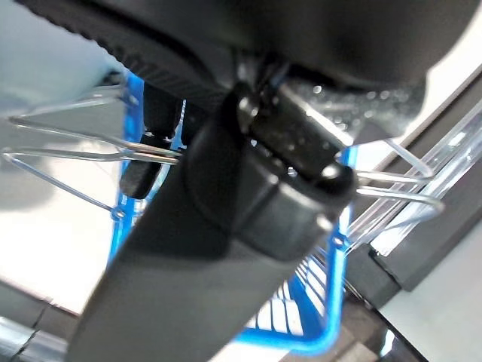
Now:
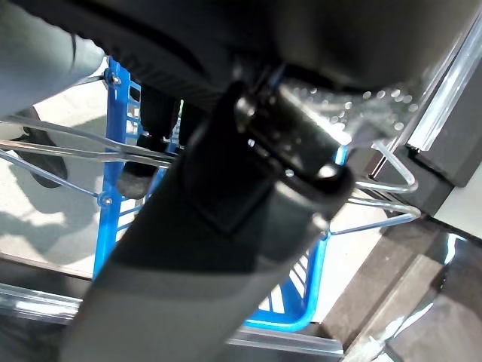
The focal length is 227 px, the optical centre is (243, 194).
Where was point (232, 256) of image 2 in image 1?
moved
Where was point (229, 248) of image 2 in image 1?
moved
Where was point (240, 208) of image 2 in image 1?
moved
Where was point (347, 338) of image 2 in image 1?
out of view
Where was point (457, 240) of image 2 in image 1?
[395, 336]
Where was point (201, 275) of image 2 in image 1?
moved
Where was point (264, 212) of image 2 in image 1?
moved
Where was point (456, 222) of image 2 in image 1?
[396, 323]
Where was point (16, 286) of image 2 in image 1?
out of view
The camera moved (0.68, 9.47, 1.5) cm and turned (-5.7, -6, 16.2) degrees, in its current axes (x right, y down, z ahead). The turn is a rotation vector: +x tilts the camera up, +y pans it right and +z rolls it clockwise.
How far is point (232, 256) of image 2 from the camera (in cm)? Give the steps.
In image 1: it moved, so can't triangulate
Depth ~ 5.1 cm
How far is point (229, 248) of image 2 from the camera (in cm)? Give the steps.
In image 1: it moved, so can't triangulate
Depth ~ 5.1 cm
